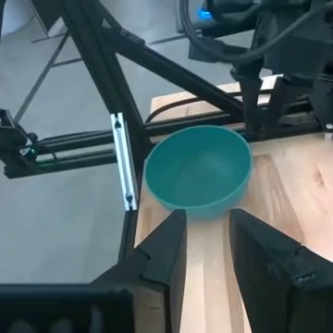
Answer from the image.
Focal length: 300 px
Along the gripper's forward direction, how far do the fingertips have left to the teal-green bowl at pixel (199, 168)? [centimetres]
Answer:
about 34.4 cm
